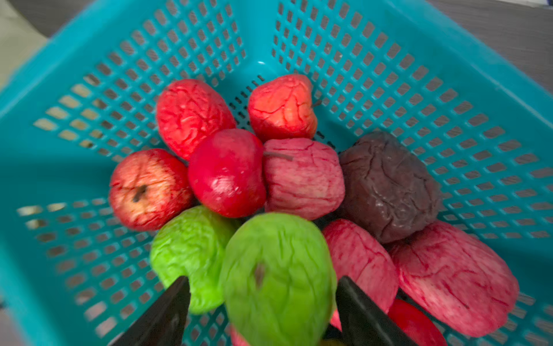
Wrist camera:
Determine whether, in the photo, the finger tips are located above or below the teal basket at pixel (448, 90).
below

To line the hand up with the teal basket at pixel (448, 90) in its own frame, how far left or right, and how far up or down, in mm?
right by 106 mm, up by 78 mm

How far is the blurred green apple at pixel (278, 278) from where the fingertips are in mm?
18 mm

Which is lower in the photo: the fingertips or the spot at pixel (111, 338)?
the spot at pixel (111, 338)

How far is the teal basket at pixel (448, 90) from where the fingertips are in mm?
146 mm

